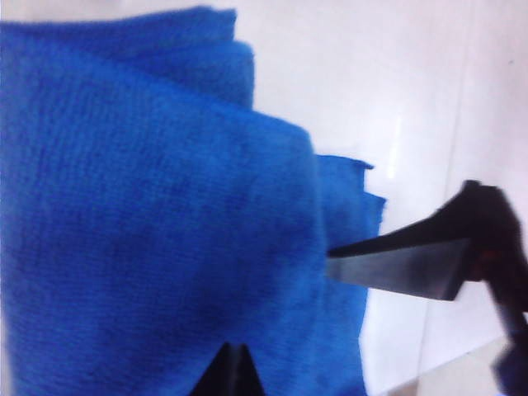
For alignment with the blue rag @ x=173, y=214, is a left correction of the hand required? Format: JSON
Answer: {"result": true}
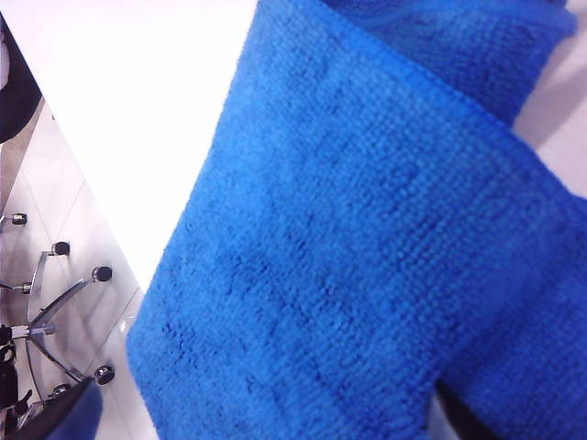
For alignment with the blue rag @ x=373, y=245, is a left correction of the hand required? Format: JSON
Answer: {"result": false}
